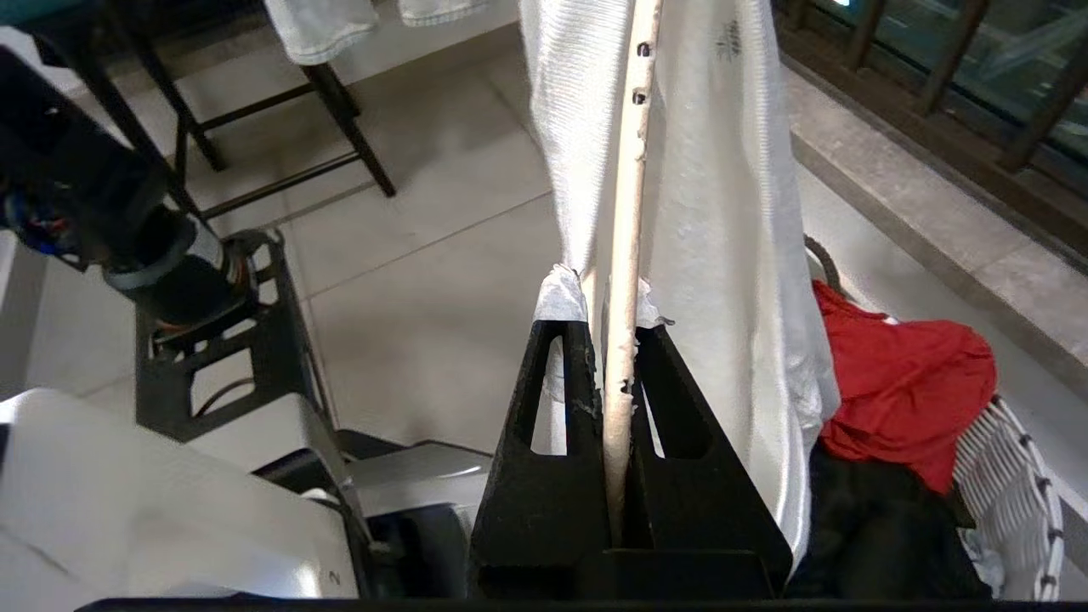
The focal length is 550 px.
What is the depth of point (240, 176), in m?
1.526
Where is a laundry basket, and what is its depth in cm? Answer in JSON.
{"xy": [1003, 473], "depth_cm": 48.9}
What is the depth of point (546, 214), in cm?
122.6
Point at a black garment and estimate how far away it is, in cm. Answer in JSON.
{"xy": [886, 549], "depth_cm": 44.7}
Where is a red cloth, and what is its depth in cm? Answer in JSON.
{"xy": [915, 372], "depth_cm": 47.7}
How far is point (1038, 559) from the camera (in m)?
0.425
